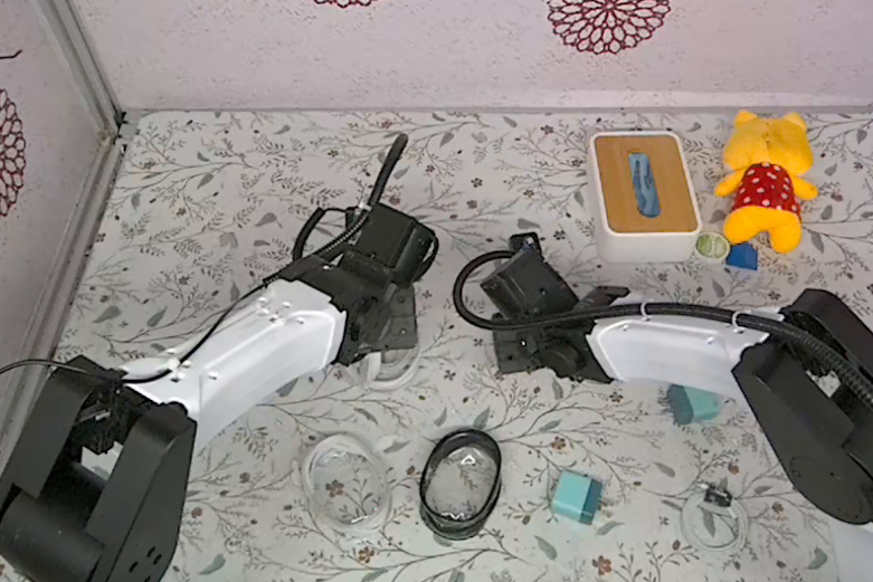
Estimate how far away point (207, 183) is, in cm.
115.8
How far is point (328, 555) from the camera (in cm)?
84.4
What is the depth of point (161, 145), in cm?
120.5
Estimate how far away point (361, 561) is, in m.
0.838
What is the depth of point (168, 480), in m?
0.462
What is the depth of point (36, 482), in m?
0.468
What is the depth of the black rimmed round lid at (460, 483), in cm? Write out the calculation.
True span ≈ 11.0 cm
Endpoints: (460, 428), (460, 538)
Span in pixels = 538 - 428 = 110 px
Focal length ≈ 830 px
Distance = focal length * true span / span in pixels = 830 * 11.0 / 110 = 83.0 cm
